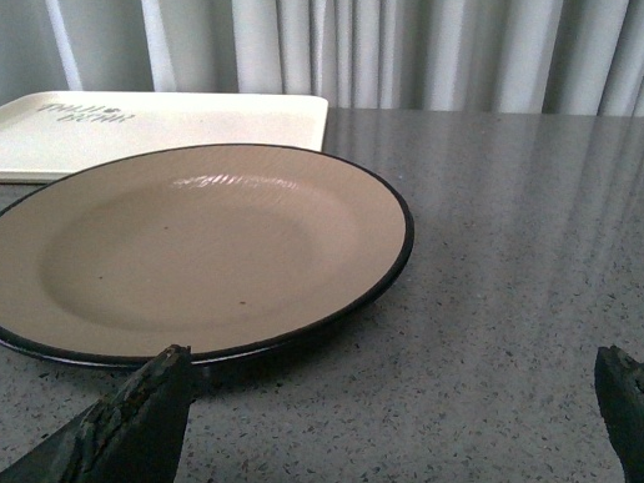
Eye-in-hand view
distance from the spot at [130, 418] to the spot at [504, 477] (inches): 6.3
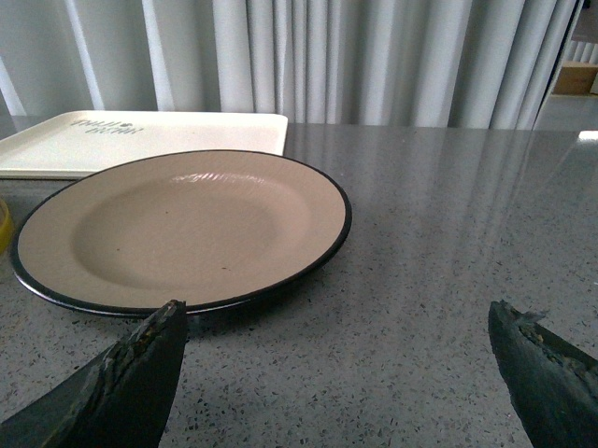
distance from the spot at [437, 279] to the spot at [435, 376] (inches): 3.7
